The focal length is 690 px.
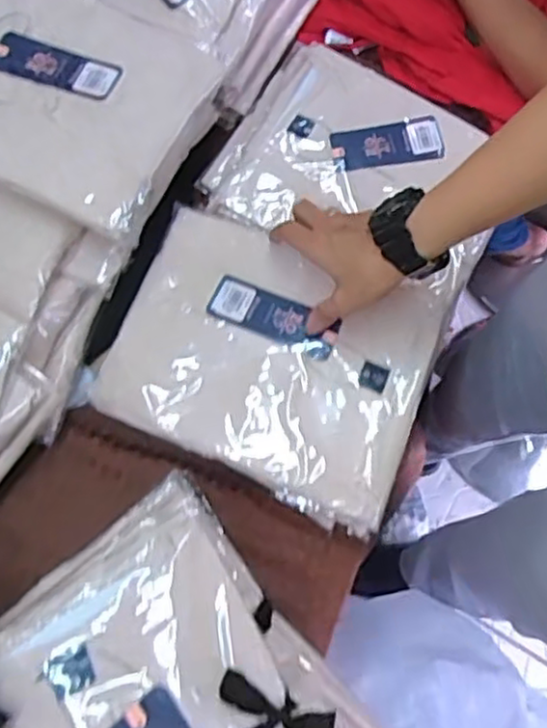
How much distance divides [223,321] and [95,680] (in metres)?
0.293

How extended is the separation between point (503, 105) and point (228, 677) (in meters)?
0.642

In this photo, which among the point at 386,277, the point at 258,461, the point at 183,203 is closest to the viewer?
the point at 386,277

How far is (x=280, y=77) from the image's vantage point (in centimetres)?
73.9

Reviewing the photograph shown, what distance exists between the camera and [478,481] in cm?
140.4

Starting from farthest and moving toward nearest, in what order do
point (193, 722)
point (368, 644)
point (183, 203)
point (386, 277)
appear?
1. point (368, 644)
2. point (183, 203)
3. point (386, 277)
4. point (193, 722)

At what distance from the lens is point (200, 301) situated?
2.123 feet

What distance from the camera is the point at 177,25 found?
640 millimetres

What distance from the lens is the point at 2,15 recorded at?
2.026 feet

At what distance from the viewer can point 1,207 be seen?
599 mm

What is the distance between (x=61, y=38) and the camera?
61.8 cm

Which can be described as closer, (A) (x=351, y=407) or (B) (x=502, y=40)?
(A) (x=351, y=407)

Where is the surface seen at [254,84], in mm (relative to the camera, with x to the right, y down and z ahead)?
(-22, -321, 748)

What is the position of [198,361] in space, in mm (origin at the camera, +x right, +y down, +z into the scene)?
(-68, -7, 633)

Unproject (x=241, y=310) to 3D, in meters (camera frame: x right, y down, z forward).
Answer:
(-0.029, -0.053, 0.641)

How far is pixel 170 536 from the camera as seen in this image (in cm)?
53.0

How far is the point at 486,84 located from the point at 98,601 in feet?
2.205

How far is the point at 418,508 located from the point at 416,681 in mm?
600

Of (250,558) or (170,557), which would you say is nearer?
(170,557)

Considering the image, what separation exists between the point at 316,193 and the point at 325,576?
14.48 inches

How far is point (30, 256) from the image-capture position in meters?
0.603

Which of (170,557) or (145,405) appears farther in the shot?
(145,405)

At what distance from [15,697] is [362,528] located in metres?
0.280
